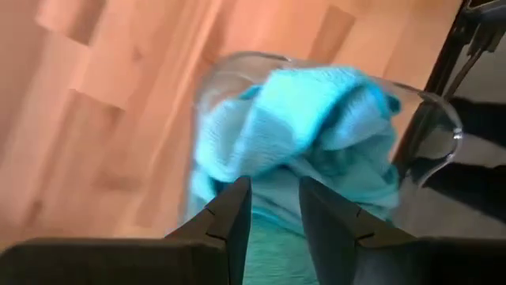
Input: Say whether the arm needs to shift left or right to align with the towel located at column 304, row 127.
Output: right
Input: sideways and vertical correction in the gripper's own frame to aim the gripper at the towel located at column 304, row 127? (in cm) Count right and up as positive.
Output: 1.4, 2.0
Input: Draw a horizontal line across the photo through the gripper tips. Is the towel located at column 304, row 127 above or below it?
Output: above
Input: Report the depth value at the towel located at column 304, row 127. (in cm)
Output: 12.6
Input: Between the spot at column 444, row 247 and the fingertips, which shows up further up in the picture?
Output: the fingertips
